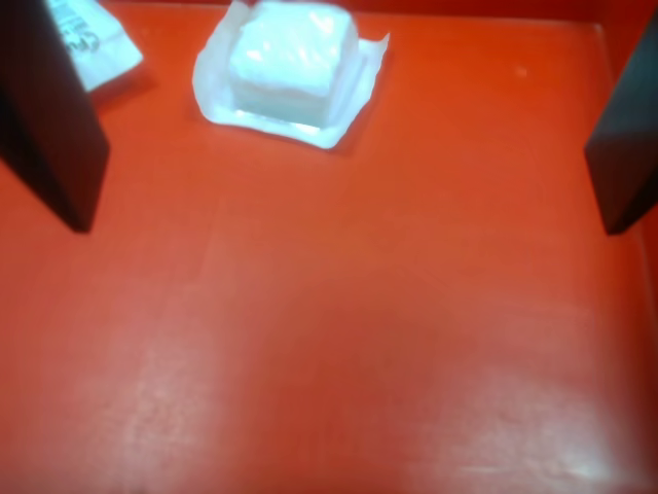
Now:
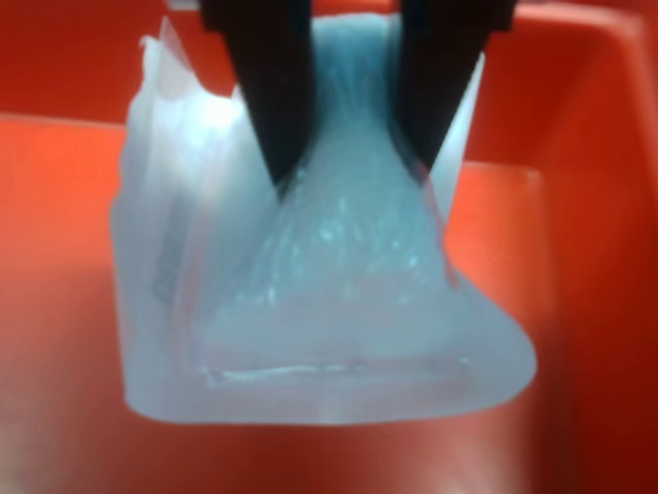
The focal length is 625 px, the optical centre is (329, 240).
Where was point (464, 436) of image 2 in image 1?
[549, 175]
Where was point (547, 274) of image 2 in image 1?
[607, 85]
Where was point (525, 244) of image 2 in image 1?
[592, 68]
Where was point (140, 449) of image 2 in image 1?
[343, 180]
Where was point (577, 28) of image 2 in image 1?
out of view
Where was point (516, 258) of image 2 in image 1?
[585, 77]
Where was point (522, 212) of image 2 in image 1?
[589, 49]
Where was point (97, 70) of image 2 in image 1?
out of view
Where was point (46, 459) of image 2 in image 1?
[289, 184]
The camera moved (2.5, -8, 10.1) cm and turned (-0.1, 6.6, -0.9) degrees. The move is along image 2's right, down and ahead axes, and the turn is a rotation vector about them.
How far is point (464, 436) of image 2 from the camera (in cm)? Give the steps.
Match in image 1: (549, 175)
Lens distortion: small
Without the rotation = (549, 175) rotated by (0.1, -6.6, 0.9) degrees = (472, 179)
Shift in y = 179 − 436 = -257 px
Pixels from centre = 179 − 240 = -61 px
Depth = (focal length × move down − pixels from centre × move ahead) / shift = (625 × (-8) − (-61) × 10.1) / (-257) = (-5000 − (-616.1)) / (-257) = -4383.9 / (-257) = 17.1 cm
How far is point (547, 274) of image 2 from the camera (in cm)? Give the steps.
Match in image 1: (607, 85)
Lens distortion: small
Without the rotation = (607, 85) rotated by (0.1, -6.6, 0.9) degrees = (527, 94)
Shift in y = 94 − 274 = -180 px
Pixels from centre = 94 − 240 = -146 px
Depth = (focal length × move down − pixels from centre × move ahead) / shift = (625 × (-8) − (-146) × 10.1) / (-180) = (-5000 − (-1474.6)) / (-180) = -3525.4 / (-180) = 19.6 cm
